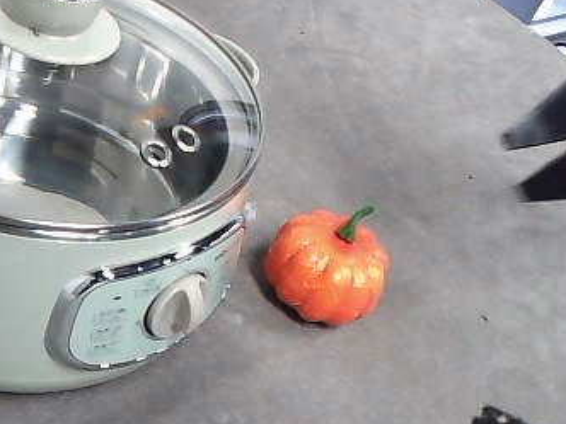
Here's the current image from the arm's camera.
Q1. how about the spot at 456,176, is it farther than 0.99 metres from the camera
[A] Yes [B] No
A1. [B] No

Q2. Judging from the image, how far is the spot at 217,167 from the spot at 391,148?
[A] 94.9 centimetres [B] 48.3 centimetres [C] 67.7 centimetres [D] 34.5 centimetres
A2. [D] 34.5 centimetres

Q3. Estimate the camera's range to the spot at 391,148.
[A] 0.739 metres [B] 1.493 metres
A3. [A] 0.739 metres

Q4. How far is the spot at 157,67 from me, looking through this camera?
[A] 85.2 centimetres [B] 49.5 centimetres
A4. [B] 49.5 centimetres

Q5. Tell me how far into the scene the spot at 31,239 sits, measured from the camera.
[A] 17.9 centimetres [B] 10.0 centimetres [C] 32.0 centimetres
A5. [C] 32.0 centimetres

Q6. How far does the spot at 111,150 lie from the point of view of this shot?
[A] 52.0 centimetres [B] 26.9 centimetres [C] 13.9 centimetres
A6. [A] 52.0 centimetres

